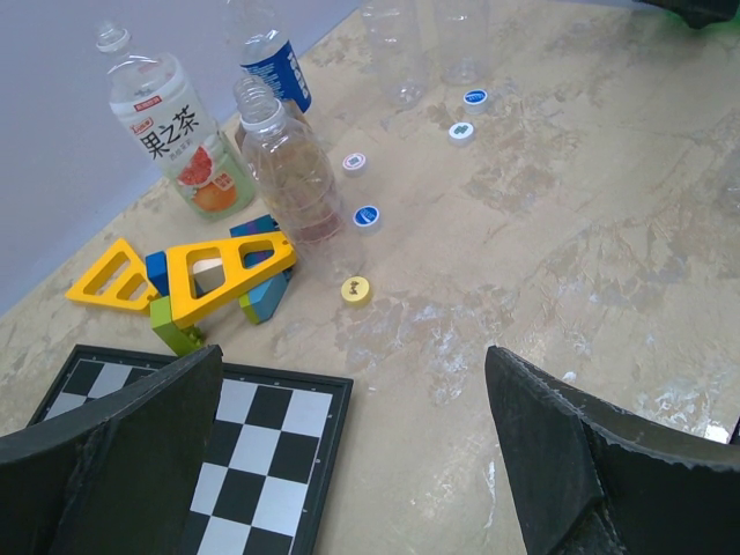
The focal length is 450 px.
(1) If I poke the left side of the bottle near (155, 103), as seen in the image, does it move closer to the white cap near (460, 133)? Format: JSON
Solution: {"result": "yes"}
(2) Knock the yellow cap near (355, 289) into the bottle near (155, 103): which way does the bottle near (155, 103) go on camera, right or left? Format: JSON
Solution: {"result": "left"}
